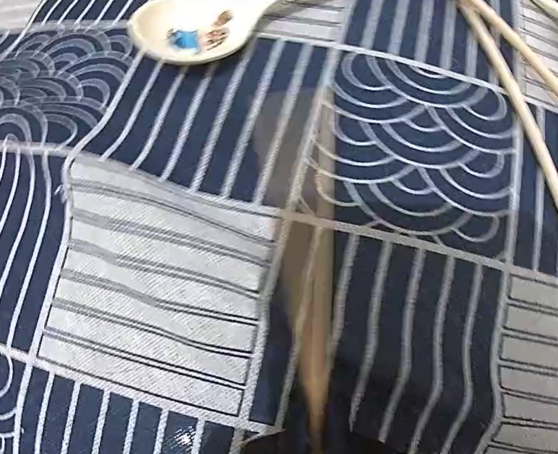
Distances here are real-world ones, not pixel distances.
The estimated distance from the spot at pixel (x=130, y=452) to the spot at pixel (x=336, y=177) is 0.11 meters.
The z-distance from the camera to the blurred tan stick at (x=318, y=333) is 0.12 meters.
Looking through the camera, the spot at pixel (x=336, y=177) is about 0.14 meters away.
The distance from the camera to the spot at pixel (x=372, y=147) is 0.14 meters.
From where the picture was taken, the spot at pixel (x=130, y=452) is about 0.12 meters away.
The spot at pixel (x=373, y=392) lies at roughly 0.12 meters from the camera.
